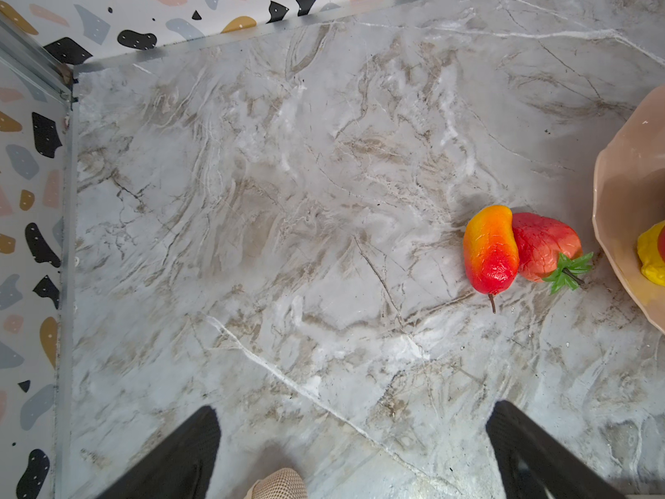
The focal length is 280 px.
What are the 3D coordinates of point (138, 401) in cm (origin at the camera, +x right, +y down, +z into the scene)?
(-19.2, 14.2, 29.2)

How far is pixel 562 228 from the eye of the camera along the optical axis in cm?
23.6

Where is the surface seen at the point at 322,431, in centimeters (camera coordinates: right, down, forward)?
(-0.8, 16.2, 26.3)

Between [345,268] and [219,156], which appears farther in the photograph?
[219,156]

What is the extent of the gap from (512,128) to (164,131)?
0.419 metres

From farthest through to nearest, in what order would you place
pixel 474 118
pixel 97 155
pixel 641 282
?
pixel 97 155 → pixel 474 118 → pixel 641 282

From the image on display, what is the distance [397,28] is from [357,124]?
0.141 m

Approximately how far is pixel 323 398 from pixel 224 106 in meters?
0.340

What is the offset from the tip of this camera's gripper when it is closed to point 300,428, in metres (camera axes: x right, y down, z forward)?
(-0.037, 0.107, 0.172)

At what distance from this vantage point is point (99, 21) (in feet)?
1.243

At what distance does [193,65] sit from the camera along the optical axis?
1.266ft

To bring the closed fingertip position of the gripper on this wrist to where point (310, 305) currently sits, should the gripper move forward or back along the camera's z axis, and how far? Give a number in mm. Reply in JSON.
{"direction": "forward", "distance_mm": 199}

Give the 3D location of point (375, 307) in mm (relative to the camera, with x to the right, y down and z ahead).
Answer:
(45, 57, 283)

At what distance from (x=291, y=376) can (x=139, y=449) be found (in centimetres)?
15.9

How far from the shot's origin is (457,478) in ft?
0.782

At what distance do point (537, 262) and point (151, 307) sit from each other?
0.388 meters

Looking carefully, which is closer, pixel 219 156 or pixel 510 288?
pixel 510 288

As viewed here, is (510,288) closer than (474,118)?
Yes

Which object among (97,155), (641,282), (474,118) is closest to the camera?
(641,282)

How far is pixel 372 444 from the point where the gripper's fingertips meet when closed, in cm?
20.1

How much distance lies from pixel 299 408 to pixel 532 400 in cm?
22.1

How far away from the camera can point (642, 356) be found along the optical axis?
9.42 inches

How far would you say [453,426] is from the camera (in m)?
0.248

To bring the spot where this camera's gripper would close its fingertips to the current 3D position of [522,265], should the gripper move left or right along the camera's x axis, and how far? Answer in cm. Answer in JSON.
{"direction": "right", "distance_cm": 17.1}

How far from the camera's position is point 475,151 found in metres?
0.310

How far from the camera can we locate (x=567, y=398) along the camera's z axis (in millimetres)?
240

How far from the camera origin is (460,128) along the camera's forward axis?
318mm
